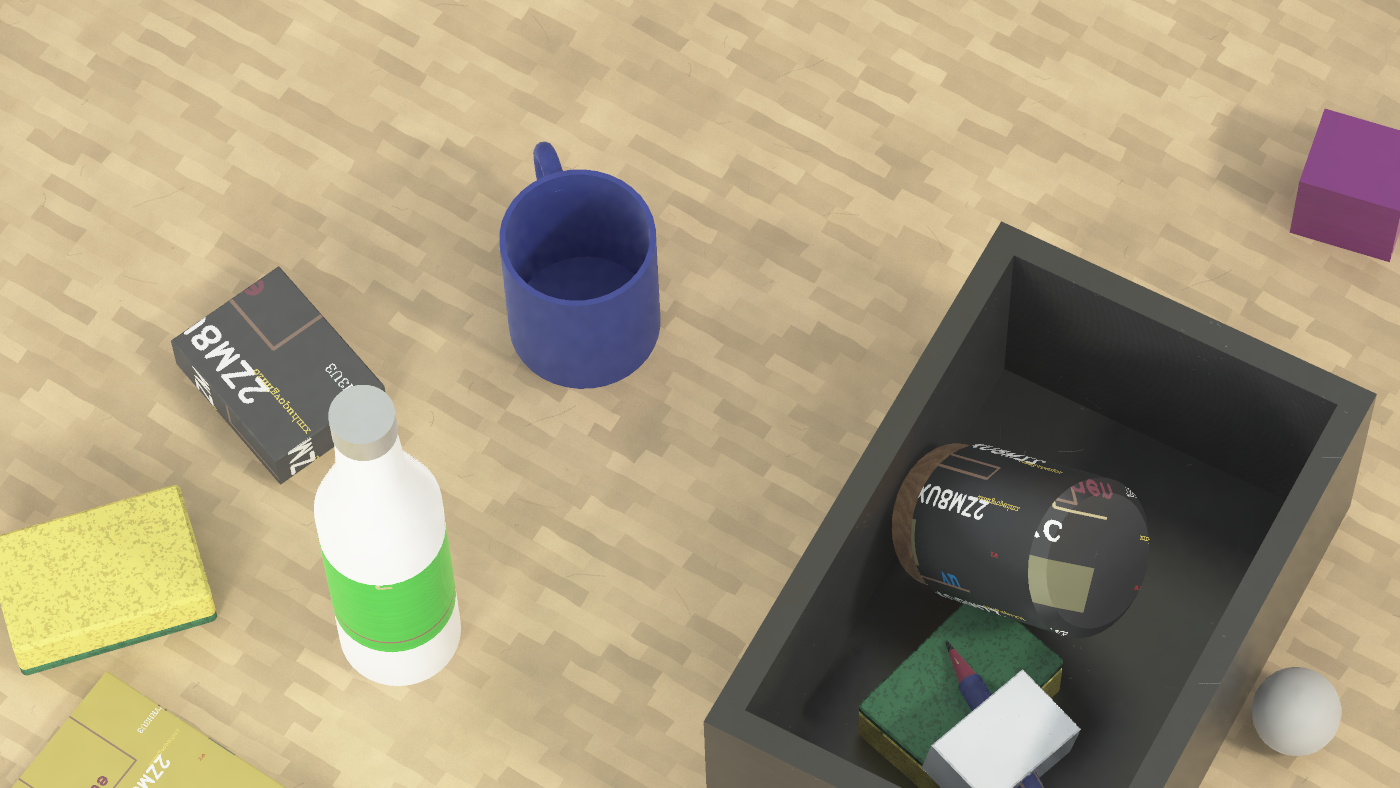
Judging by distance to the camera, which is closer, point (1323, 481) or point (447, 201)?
point (1323, 481)

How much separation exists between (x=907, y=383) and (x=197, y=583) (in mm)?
362

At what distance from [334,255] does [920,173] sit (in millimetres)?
305

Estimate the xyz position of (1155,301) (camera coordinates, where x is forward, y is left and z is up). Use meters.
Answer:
(2.237, -0.219, 0.044)

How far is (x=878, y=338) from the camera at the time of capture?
236.6cm

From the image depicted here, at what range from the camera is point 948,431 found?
2293 mm

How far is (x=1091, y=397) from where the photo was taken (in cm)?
233.1

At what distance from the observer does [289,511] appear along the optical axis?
7.634ft

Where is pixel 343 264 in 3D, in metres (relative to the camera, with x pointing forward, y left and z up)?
(2.392, 0.183, 0.066)

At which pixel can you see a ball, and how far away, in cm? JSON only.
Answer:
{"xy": [1296, 711], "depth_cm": 222.2}

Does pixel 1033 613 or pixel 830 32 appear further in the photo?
pixel 830 32

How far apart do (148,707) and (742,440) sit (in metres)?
0.326

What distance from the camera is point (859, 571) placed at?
7.359 ft

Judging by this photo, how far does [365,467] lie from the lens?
210.5cm

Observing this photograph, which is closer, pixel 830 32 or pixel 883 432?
pixel 883 432

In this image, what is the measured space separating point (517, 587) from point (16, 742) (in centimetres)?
25.6

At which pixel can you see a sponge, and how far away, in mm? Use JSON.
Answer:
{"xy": [102, 580], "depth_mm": 2277}

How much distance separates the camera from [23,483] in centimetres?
233.7

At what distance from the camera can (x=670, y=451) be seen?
7.672 feet
